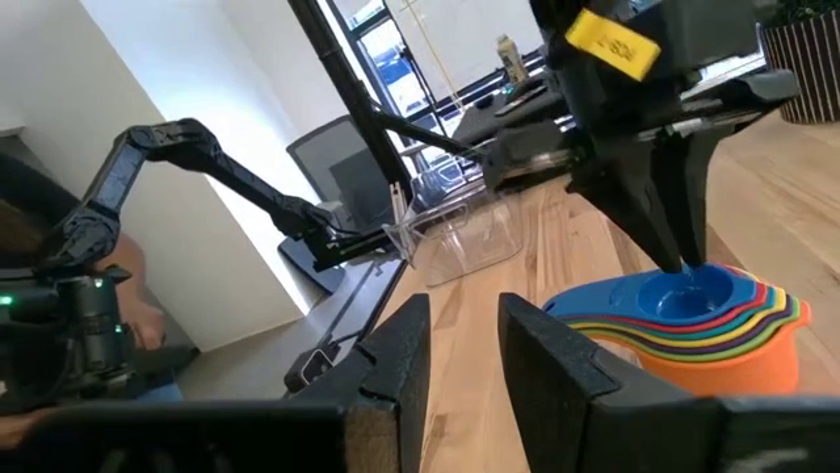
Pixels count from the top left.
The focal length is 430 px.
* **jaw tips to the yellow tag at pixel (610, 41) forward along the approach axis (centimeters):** 14.7
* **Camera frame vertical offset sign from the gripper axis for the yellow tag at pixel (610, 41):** up
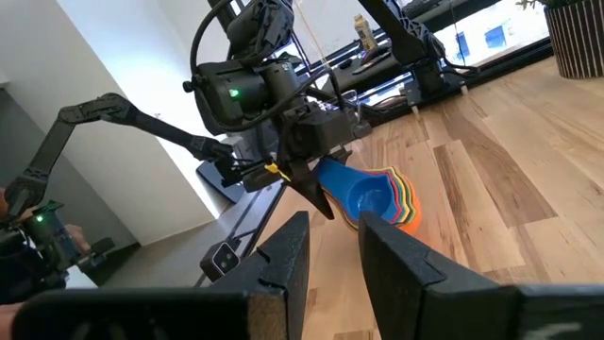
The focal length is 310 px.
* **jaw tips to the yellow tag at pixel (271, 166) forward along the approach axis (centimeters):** 23.4
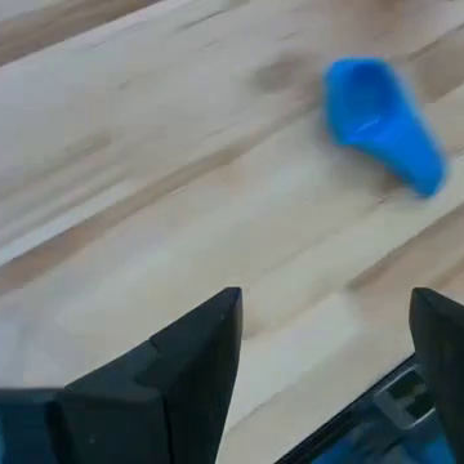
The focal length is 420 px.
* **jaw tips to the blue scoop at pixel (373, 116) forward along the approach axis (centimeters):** 20.0
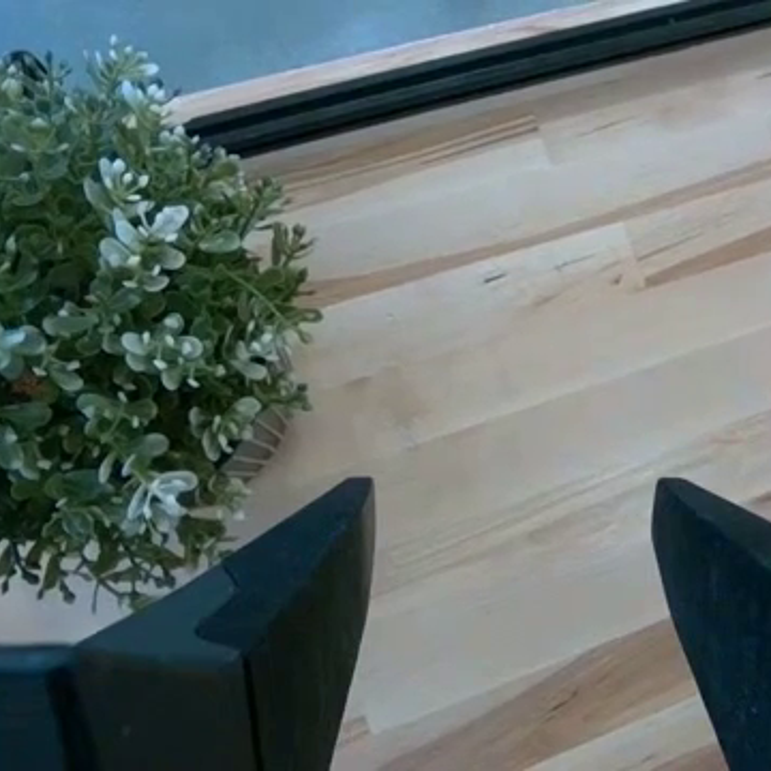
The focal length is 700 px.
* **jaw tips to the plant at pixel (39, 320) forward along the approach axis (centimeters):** 6.5
